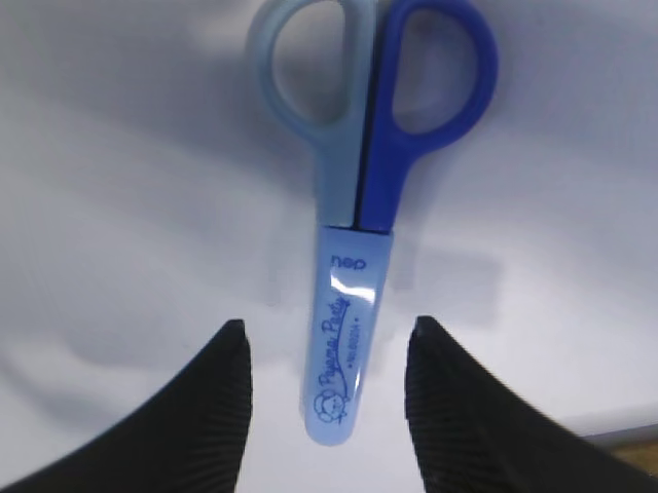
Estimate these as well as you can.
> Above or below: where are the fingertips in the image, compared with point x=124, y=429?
above
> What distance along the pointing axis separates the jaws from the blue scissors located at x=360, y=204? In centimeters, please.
approximately 1.5 cm
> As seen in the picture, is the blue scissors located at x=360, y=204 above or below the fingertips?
above
